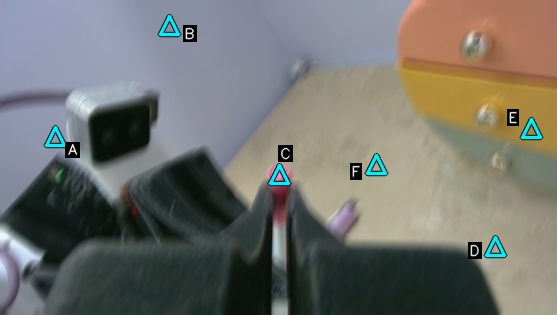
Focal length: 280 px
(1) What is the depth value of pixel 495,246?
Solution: 30.9 cm
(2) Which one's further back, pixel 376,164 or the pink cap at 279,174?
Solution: Pixel 376,164
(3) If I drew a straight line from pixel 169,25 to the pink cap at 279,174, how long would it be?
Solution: 68.8 cm
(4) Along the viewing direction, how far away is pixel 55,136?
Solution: 59.2 cm
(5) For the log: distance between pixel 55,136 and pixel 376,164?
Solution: 65.3 cm
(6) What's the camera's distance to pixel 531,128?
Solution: 24.1 cm
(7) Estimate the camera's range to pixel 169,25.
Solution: 67.8 cm
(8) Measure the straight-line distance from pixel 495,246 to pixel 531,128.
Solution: 14.1 cm
